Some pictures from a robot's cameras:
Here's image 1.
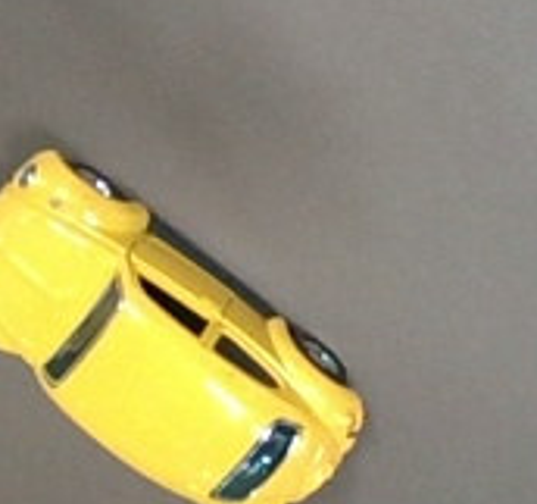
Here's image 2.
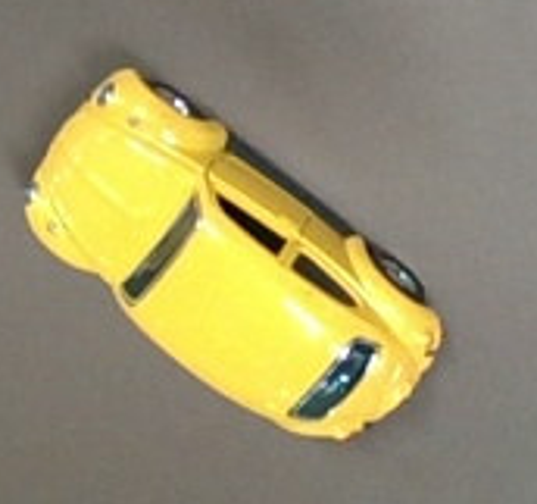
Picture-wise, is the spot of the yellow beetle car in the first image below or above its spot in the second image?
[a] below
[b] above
[a] below

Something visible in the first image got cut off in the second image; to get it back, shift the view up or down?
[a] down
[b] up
[b] up

